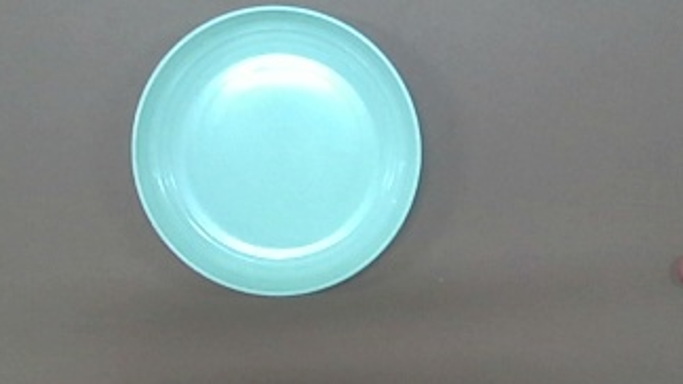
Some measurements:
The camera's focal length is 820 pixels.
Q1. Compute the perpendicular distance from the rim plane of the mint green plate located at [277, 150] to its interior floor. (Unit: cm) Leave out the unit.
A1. 2

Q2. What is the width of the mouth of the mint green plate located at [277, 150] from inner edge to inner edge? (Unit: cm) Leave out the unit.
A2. 19

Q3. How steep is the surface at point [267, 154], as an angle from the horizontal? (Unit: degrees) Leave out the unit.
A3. 1

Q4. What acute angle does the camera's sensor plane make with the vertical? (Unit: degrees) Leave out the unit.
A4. 84

